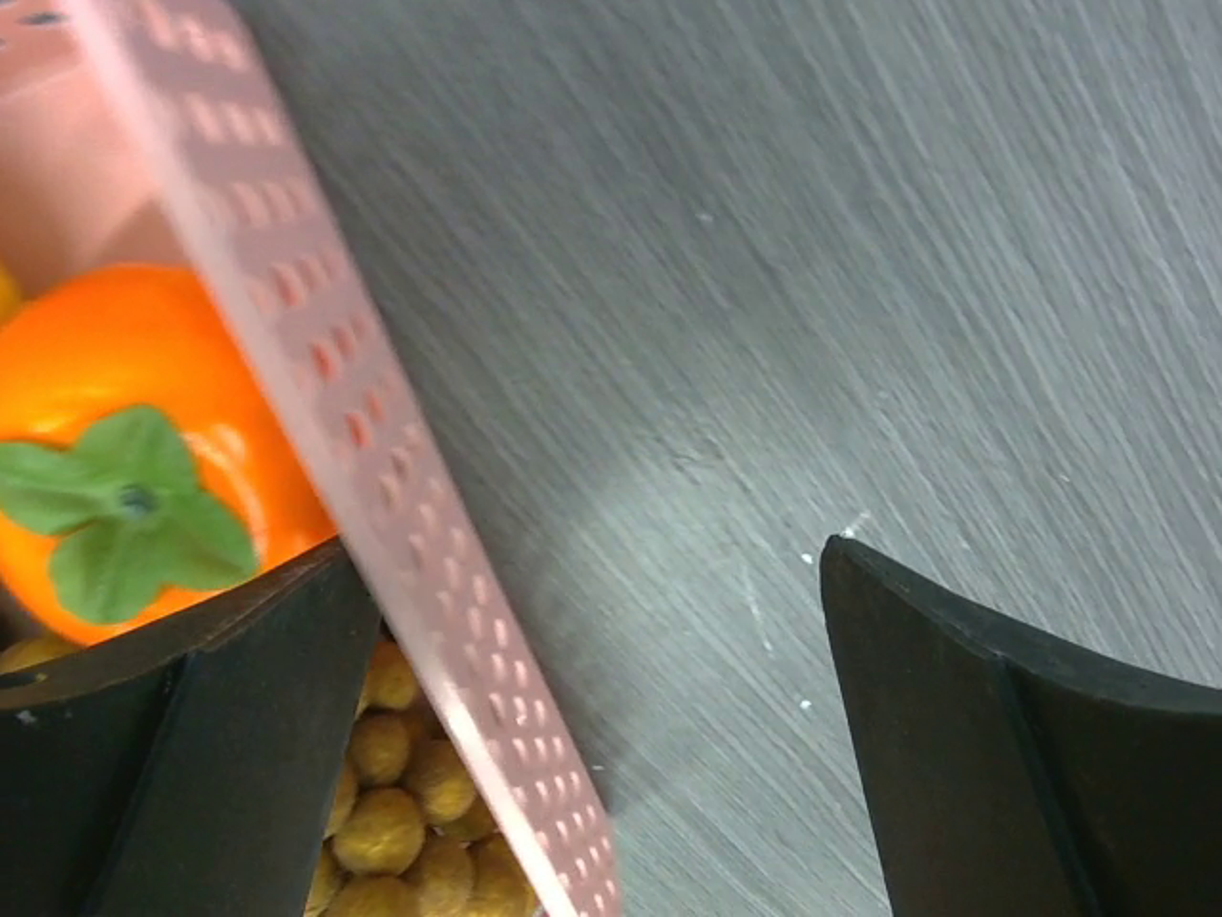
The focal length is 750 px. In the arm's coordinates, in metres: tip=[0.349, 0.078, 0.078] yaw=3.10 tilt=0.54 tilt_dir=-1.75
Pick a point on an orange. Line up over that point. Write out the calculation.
Orange: pixel (128, 396)
Where the gripper would land: (584, 444)
Gap right in the image ≈ -0.083 m
Gap up in the image ≈ 0.033 m
Image right, in the arm's axes = (cos(yaw), sin(yaw)) = (cos(3.10), sin(3.10)) = (-0.999, 0.042)
Image up, in the arm's axes = (-sin(yaw), cos(yaw)) = (-0.042, -0.999)
Move = gap right × image right + gap up × image up = -0.083 × (-0.999, 0.042) + 0.033 × (-0.042, -0.999) = (0.082, -0.036) m
New position = tip + move = (0.349, 0.078) + (0.082, -0.036) = (0.431, 0.042) m
Length of the move = √(0.082² + (-0.036)²) = 0.090 m
Lined up before moving (within 0.02 m)? 0.090 ≥ 0.02, so no
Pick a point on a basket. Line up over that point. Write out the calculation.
Basket: pixel (193, 176)
Where the gripper would land: (584, 444)
Gap right in the image ≈ -0.059 m
Gap up in the image ≈ 0.069 m
Image right, in the arm's axes = (cos(yaw), sin(yaw)) = (cos(3.10), sin(3.10)) = (-0.999, 0.042)
Image up, in the arm's axes = (-sin(yaw), cos(yaw)) = (-0.042, -0.999)
Move = gap right × image right + gap up × image up = -0.059 × (-0.999, 0.042) + 0.069 × (-0.042, -0.999) = (0.056, -0.071) m
New position = tip + move = (0.349, 0.078) + (0.056, -0.071) = (0.405, 0.007) m
Length of the move = √(0.056² + (-0.071)²) = 0.090 m
Lined up before moving (within 0.02 m)? 0.090 ≥ 0.02, so no
